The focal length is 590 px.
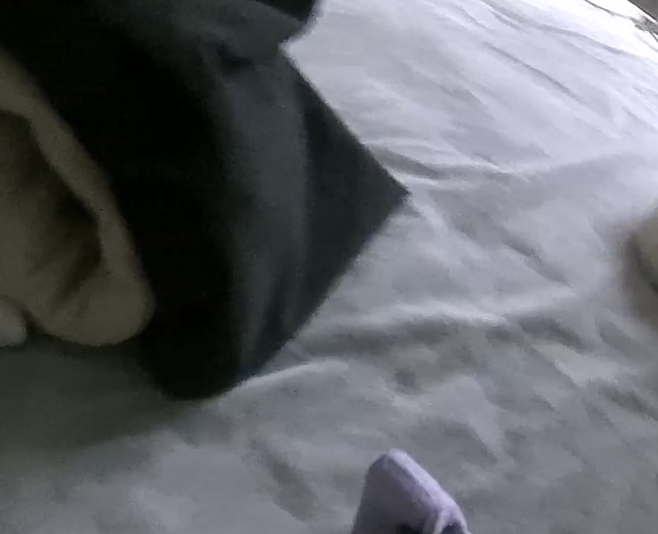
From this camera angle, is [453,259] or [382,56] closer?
[453,259]

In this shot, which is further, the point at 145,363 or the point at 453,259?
the point at 453,259

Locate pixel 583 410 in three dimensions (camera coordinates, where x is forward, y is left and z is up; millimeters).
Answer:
(238, -112, -61)

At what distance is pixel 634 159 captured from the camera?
0.456 m

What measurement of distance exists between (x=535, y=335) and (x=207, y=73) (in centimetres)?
18.9

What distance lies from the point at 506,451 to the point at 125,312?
0.489 feet

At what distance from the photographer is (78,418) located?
0.186 metres

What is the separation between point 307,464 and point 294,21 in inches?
6.74

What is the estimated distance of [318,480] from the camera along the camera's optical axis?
188 millimetres

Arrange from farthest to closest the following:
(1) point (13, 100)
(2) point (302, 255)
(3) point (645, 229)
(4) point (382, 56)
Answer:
(4) point (382, 56)
(3) point (645, 229)
(2) point (302, 255)
(1) point (13, 100)

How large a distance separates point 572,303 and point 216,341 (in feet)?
0.620

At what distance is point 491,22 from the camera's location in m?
0.641

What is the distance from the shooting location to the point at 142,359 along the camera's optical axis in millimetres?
206

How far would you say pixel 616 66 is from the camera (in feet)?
2.225

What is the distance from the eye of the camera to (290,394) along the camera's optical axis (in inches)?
8.29

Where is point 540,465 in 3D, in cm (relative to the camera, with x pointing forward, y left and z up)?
(21.2, -8.2, -7.7)

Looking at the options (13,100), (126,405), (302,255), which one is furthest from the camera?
(302,255)

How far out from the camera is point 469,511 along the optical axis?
0.627 ft

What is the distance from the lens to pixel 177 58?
0.151m

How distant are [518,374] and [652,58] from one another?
2.600 ft

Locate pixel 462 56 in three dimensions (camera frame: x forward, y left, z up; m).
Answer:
(0.511, -0.113, 0.197)

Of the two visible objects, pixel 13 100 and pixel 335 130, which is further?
pixel 335 130

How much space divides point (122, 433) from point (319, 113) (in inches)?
6.46
